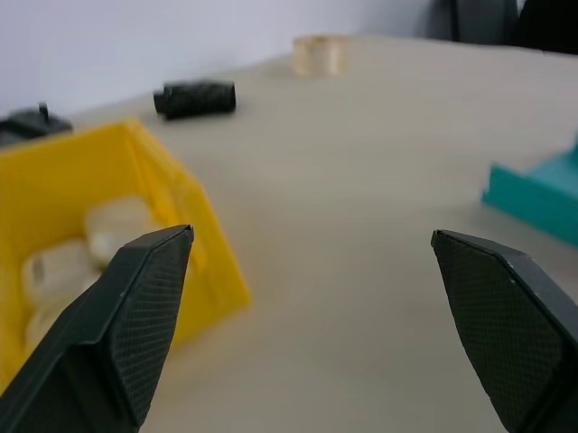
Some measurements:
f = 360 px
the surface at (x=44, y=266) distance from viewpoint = 22.8cm
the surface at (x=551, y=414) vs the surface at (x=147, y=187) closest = The surface at (x=551, y=414)
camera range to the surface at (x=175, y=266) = 8.5cm
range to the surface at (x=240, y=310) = 20.0cm
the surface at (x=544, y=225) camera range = 24.5cm
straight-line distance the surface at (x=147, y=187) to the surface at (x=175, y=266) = 21.5cm
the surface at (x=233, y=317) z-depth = 19.7cm
